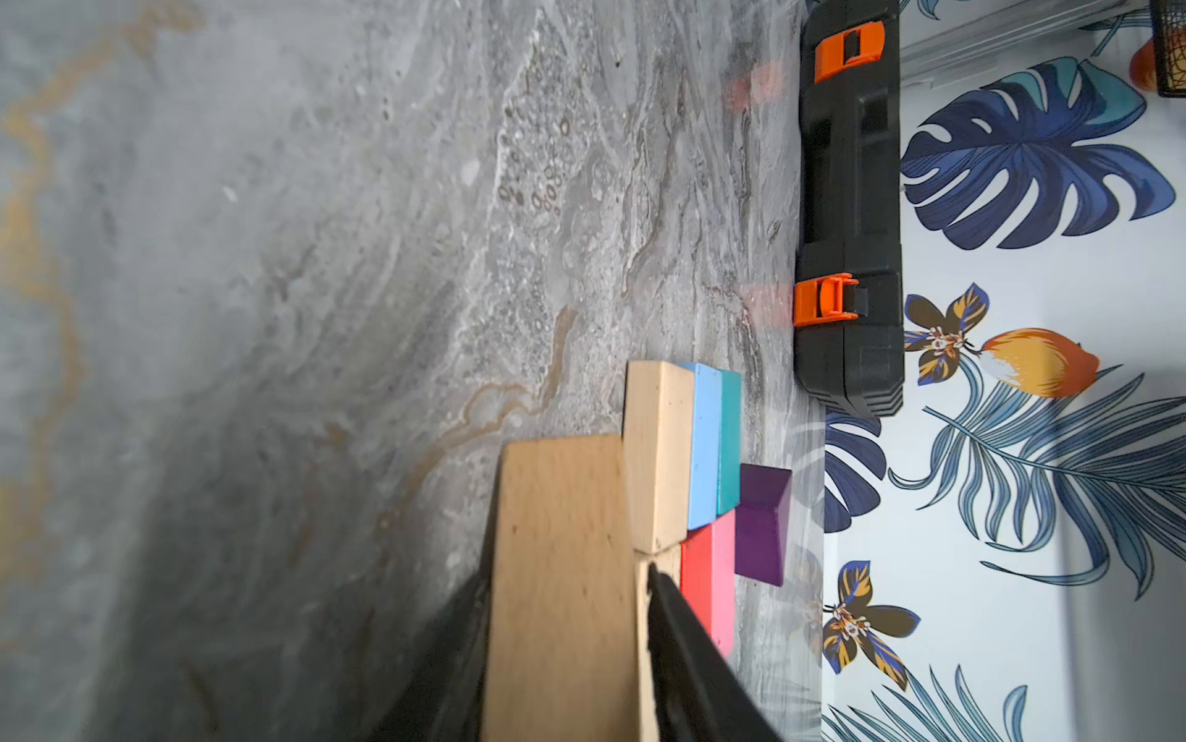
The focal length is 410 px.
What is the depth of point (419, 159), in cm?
8.2
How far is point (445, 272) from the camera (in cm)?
8.7
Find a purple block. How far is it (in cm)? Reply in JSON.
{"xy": [760, 550], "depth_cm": 21.2}
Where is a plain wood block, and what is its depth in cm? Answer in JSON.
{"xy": [562, 660], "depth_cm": 8.1}
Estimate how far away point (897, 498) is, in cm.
54.0
